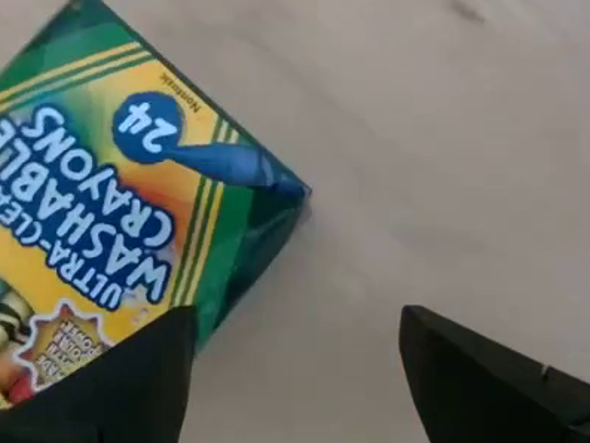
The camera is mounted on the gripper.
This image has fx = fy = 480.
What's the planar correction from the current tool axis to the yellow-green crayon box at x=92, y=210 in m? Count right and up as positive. (-0.047, 0.023)
